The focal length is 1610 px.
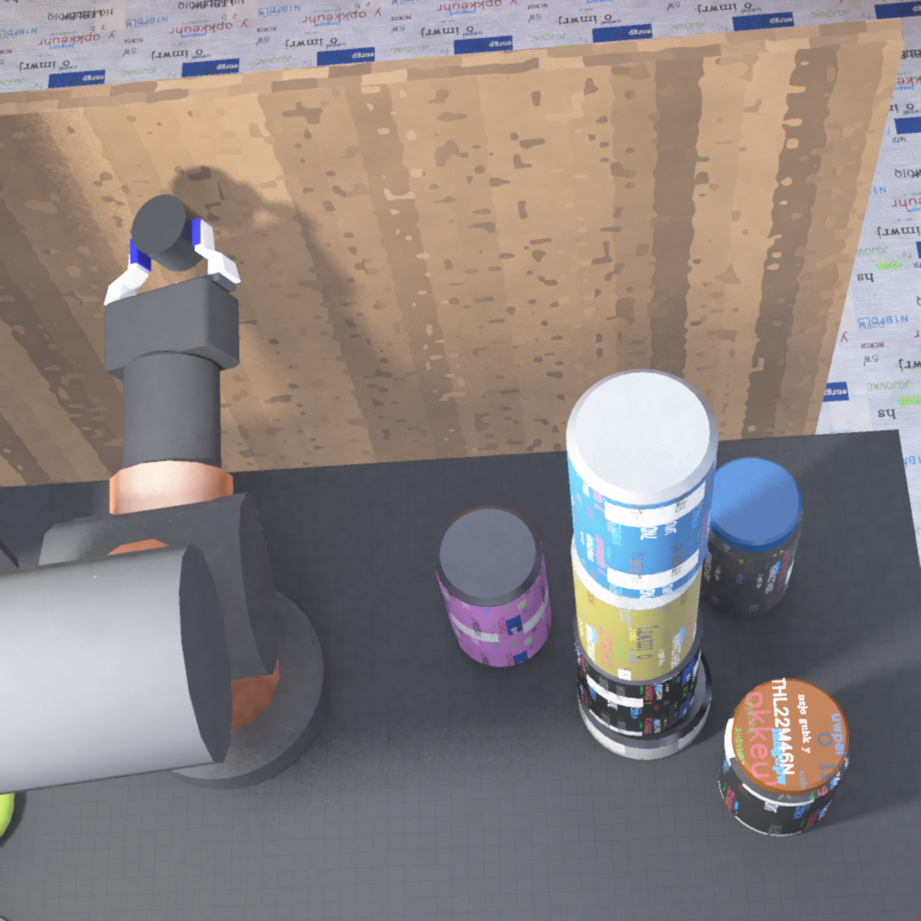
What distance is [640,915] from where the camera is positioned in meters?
0.989

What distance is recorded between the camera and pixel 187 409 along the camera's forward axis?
3.392ft

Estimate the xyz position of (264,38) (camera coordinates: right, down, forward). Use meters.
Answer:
(-0.255, -0.550, 2.098)

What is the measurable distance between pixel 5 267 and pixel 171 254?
0.251 metres

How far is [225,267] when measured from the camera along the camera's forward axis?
1069mm

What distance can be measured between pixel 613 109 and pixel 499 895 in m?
0.534

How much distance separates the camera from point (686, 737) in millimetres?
1008

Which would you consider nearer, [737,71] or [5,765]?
[5,765]

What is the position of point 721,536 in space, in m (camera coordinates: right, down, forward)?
(0.156, 0.045, 0.963)

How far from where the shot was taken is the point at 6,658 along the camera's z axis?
0.703 meters

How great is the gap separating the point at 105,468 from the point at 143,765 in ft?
3.035

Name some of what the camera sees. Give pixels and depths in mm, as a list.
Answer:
- jar (751, 537): 955 mm
- can (494, 585): 961 mm

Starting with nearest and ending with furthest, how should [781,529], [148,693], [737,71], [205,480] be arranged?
[148,693] < [781,529] < [205,480] < [737,71]

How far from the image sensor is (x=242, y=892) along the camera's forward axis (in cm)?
101.8

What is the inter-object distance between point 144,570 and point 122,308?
1.294 ft

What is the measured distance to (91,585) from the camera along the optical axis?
72.0 cm

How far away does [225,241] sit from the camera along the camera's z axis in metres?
1.256

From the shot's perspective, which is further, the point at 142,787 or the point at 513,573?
the point at 142,787
